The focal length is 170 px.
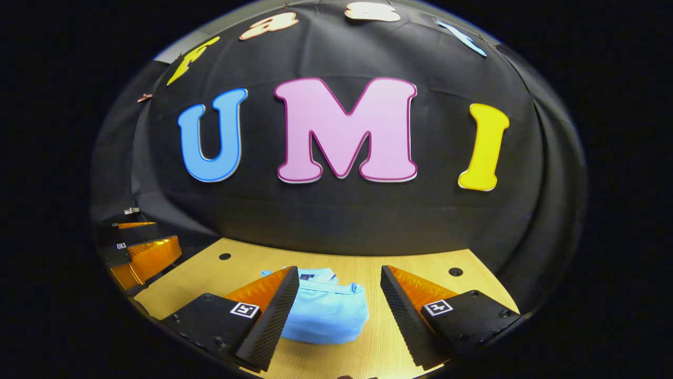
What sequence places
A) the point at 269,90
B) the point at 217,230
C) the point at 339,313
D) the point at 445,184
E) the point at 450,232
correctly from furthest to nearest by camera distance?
the point at 217,230 > the point at 450,232 > the point at 445,184 > the point at 269,90 > the point at 339,313

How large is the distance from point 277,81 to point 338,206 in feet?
1.383

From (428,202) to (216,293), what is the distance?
677 mm

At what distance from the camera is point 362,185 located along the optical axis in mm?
418

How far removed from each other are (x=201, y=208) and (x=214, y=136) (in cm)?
33.6

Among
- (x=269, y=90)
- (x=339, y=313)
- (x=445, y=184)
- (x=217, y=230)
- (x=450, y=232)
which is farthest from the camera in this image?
(x=217, y=230)

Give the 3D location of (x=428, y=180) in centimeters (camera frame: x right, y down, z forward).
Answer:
(23.9, -4.1, 39.6)

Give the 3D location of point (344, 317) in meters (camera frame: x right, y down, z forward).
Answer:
(0.016, 0.319, 0.287)

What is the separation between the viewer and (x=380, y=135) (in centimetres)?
36.7

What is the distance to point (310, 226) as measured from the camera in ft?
1.591

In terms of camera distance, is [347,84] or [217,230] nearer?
[347,84]

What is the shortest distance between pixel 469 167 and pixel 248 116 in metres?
0.633

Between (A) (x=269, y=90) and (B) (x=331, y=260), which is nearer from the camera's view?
(A) (x=269, y=90)

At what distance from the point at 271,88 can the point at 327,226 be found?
466 mm

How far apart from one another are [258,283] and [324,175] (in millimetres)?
341

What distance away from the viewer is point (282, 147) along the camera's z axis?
392mm

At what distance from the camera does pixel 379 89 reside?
1.063ft

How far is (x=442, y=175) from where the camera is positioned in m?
0.385

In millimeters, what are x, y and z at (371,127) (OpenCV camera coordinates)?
(82, -177, 362)

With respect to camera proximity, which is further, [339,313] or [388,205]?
[388,205]

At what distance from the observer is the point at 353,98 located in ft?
1.111

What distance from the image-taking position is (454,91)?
0.289m

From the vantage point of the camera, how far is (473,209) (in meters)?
0.406
